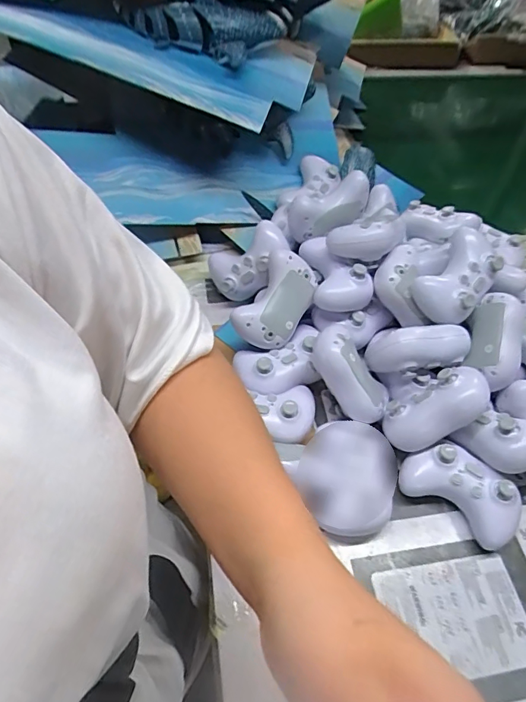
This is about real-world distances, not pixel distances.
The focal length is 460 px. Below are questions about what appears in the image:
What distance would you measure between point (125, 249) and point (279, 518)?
15.9 centimetres

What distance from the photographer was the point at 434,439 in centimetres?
45.3

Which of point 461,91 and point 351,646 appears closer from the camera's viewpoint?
point 351,646

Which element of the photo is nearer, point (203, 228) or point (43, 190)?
point (43, 190)

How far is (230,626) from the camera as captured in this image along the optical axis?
0.390m

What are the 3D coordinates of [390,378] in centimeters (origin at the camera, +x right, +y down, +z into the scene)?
(14.3, 3.0, 51.4)

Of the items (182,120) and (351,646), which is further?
(182,120)

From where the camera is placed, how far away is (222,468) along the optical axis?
0.230 meters

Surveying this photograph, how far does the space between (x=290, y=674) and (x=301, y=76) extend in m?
0.746

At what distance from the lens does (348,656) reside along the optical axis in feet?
0.480

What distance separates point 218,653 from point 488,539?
10.57 inches

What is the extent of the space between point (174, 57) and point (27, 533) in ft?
2.158

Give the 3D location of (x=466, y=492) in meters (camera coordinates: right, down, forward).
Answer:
(0.197, 0.136, 0.444)

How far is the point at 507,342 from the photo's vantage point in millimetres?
488

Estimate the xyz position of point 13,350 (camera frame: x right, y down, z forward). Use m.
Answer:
(-0.087, 0.000, 0.161)

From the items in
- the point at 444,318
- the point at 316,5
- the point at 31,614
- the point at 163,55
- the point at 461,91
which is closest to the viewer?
the point at 31,614

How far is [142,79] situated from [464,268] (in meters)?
0.426

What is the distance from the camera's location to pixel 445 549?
0.450 metres

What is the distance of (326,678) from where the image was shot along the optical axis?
0.144 metres

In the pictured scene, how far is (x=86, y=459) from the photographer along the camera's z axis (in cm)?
16.5

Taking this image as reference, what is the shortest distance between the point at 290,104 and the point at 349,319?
31.2cm

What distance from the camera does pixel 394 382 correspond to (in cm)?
51.4

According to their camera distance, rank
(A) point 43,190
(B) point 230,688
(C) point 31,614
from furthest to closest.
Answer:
(B) point 230,688 → (A) point 43,190 → (C) point 31,614
